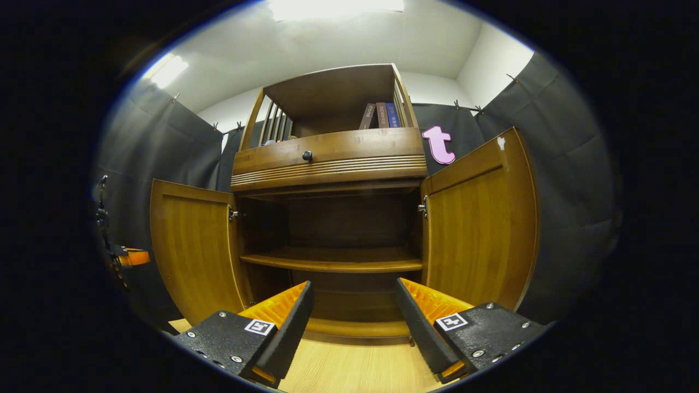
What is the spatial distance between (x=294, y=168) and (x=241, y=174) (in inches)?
7.50

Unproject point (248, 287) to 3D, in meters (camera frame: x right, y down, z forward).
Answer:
(-0.349, 0.337, 0.449)

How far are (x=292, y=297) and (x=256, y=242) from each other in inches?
21.21

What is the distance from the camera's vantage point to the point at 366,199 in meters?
0.823

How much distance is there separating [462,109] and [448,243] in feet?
4.448

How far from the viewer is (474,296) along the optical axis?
161mm

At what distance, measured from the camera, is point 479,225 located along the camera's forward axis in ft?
0.590

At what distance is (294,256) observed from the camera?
557 mm

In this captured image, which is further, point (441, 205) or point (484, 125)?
point (484, 125)

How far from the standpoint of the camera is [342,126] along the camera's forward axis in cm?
91.4

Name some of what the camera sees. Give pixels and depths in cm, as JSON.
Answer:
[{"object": "wooden shoe cabinet", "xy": [327, 158], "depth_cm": 41.6}]

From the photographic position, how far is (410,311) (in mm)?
96

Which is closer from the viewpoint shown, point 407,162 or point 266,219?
point 407,162

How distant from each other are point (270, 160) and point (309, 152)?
12.8cm

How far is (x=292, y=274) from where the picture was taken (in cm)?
82.5

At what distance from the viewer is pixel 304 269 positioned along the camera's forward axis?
17.13 inches

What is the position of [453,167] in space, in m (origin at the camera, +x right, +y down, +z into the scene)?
(0.164, -0.059, 0.240)

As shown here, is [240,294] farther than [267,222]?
No
